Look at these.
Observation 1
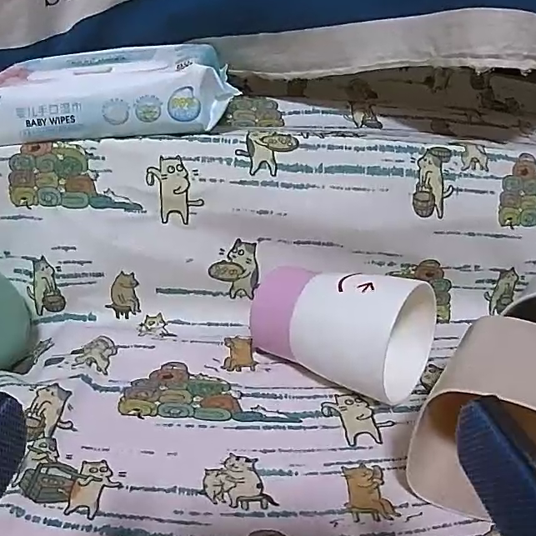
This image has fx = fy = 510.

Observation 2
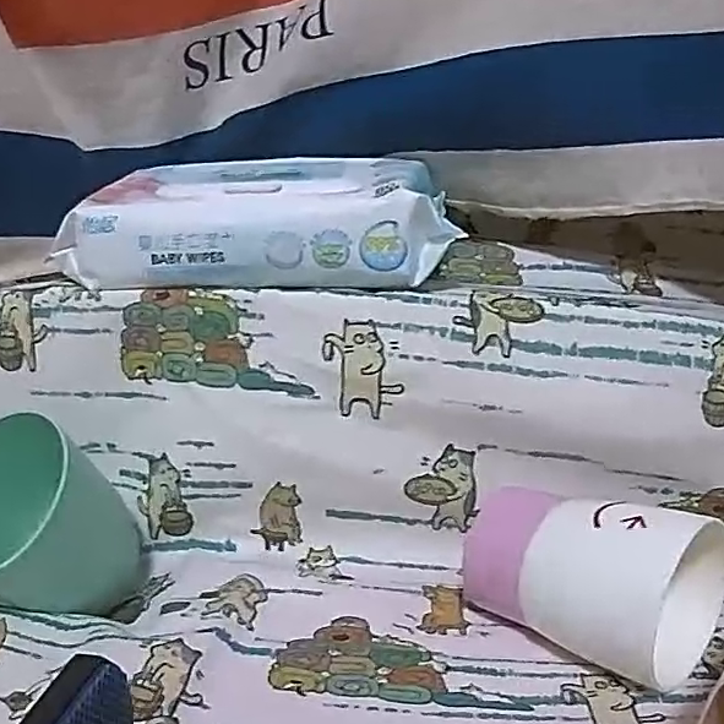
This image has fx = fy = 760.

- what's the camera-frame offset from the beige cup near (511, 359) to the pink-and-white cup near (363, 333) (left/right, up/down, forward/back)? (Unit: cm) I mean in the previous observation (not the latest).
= left by 6.3; up by 0.7; forward by 5.9
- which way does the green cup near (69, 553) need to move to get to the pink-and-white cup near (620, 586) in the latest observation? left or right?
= right
